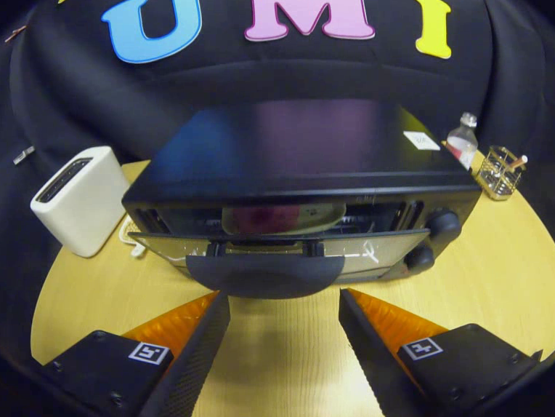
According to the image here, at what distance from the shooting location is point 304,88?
0.618 metres

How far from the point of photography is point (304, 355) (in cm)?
22.0

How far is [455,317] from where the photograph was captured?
0.209 meters

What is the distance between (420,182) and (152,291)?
372mm

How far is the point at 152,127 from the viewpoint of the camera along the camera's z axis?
0.664 meters

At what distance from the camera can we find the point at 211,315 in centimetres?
11.6

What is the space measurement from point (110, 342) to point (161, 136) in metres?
0.778

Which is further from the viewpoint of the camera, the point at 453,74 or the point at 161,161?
the point at 453,74

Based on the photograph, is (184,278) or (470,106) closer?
(184,278)

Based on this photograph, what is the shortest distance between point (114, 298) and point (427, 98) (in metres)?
1.053

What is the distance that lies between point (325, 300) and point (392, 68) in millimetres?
756

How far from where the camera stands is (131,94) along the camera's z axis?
566mm

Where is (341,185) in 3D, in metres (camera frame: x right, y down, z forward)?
(0.049, -0.020, 0.174)

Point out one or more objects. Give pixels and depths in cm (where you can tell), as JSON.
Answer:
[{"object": "black toaster oven", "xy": [302, 169], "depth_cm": 19.3}, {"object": "small bottle", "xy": [463, 141], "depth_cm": 33.1}, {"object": "wire holder", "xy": [501, 174]}, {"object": "plate", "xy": [285, 217]}, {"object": "white slot toaster", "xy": [82, 199], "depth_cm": 32.5}, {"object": "round wooden table", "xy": [484, 279]}]

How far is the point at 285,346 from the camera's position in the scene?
234 mm

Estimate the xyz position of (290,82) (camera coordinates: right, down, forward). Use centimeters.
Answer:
(3.8, -42.0, 60.4)

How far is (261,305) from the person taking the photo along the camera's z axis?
27.9 cm

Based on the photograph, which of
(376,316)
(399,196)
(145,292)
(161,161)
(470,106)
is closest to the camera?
(376,316)
